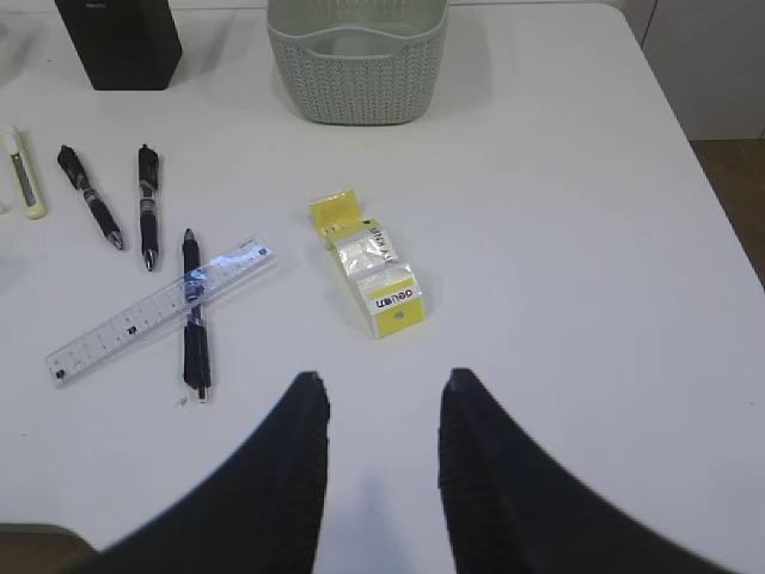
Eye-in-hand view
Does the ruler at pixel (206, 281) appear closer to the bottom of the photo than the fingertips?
No.

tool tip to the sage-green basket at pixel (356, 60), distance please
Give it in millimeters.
Around 399 mm, I'd say.

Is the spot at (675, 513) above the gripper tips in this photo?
No.

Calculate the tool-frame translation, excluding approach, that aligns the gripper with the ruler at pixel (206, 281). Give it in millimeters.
It's 116 mm left and 108 mm down.

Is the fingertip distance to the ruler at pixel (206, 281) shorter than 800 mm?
yes

